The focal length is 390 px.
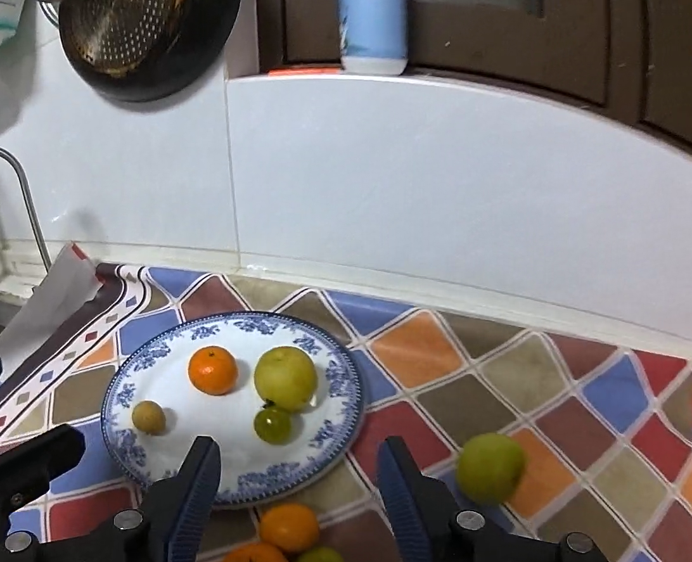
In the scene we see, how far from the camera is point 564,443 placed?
274 millimetres

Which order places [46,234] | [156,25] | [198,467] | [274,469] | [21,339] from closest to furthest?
1. [198,467]
2. [274,469]
3. [156,25]
4. [21,339]
5. [46,234]

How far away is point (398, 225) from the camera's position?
35.9cm

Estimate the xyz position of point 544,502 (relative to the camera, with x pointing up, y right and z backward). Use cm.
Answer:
(-15.2, 15.1, -22.5)

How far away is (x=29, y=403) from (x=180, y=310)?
0.654 ft

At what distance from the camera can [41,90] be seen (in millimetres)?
353

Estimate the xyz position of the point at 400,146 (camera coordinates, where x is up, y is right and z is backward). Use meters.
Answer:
(0.117, 0.049, -0.325)

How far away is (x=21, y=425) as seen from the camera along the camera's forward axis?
24.3 centimetres

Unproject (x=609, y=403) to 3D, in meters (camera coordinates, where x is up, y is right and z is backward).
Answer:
(-0.106, 0.264, -0.307)

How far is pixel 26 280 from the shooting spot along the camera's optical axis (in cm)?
48.9

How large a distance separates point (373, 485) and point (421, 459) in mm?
43

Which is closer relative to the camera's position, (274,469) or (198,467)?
(198,467)

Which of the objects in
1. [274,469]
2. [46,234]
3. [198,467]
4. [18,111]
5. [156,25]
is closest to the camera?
[198,467]

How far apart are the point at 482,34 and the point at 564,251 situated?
0.223m

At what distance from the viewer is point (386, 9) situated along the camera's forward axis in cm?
27.7

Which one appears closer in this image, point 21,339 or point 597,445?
point 597,445

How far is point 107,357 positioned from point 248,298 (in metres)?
0.161

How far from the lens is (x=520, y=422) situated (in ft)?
0.964

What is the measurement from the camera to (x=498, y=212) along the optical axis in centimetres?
33.0

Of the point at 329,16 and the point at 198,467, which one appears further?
the point at 329,16

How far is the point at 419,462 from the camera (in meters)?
0.257

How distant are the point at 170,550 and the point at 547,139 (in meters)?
0.357

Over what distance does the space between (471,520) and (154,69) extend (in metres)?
0.394
